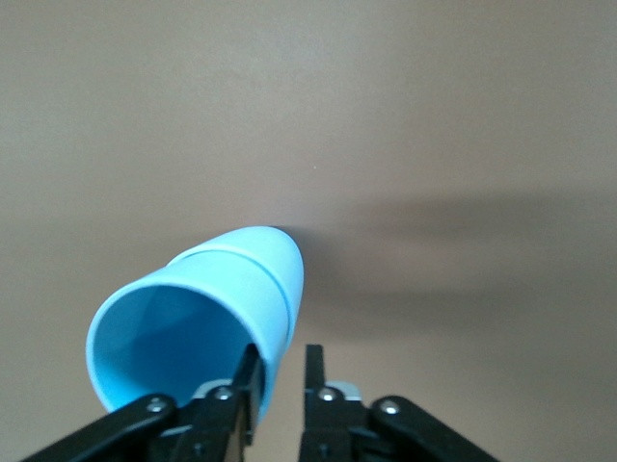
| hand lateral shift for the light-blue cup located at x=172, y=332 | 6.4 centimeters left |
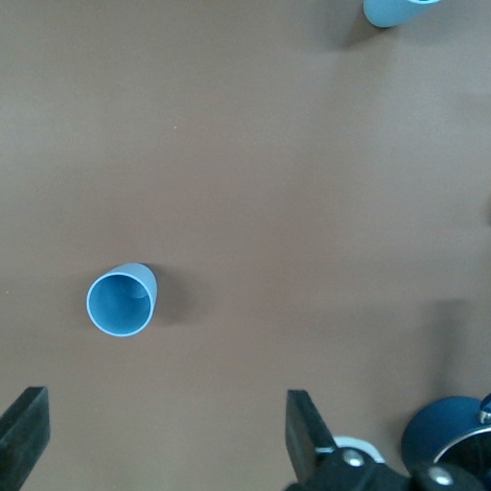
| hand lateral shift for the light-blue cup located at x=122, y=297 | 8.8 centimeters left |
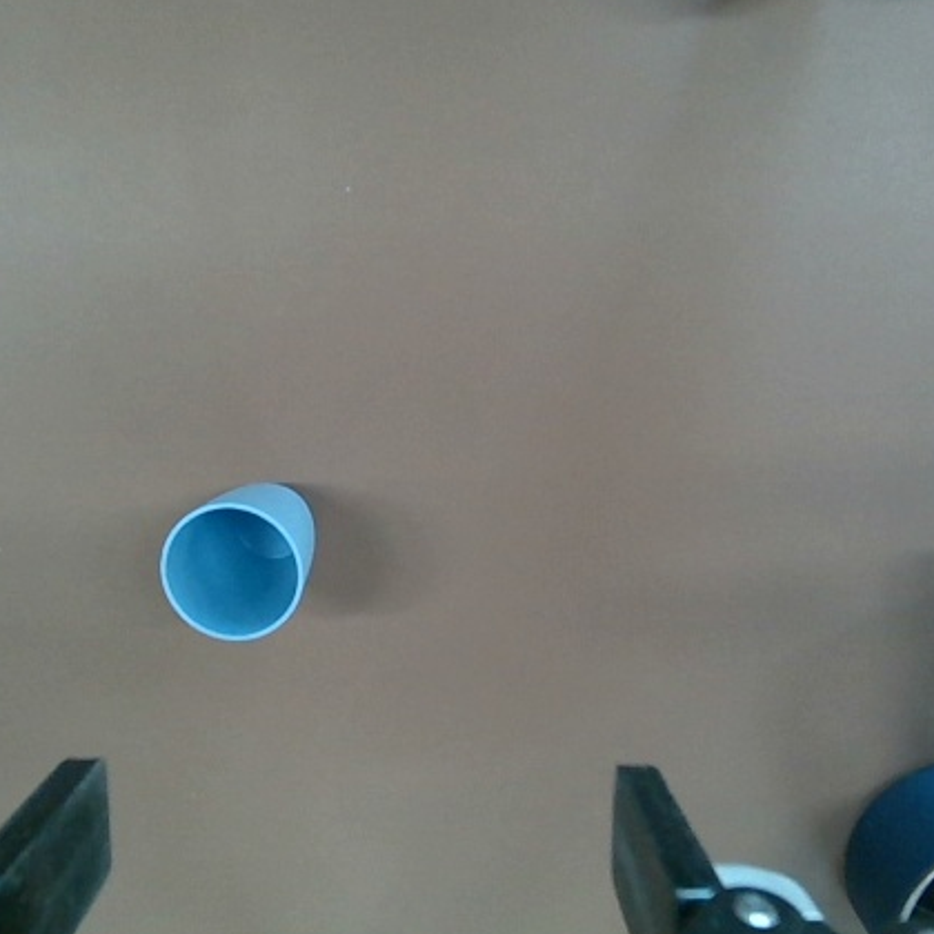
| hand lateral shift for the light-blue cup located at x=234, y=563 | 10.6 centimeters left |
